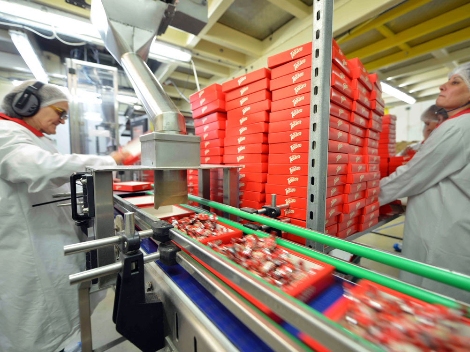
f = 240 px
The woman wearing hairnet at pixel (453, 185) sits 1.116 metres from the camera.
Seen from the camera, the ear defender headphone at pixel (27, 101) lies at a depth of 1.139 metres.
